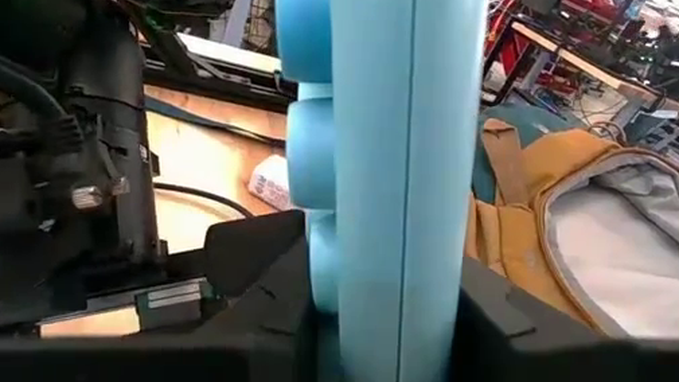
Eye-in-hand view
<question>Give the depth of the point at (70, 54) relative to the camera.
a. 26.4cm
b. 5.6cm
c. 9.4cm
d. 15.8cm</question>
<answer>d. 15.8cm</answer>
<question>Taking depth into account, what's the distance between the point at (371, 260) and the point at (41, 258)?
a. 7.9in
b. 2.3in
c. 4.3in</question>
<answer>c. 4.3in</answer>
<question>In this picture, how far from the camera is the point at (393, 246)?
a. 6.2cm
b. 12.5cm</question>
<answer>a. 6.2cm</answer>
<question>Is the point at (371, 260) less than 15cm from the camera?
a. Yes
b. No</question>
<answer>a. Yes</answer>
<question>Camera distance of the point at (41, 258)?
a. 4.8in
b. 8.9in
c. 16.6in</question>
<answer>a. 4.8in</answer>
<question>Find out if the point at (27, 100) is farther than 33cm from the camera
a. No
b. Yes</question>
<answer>a. No</answer>
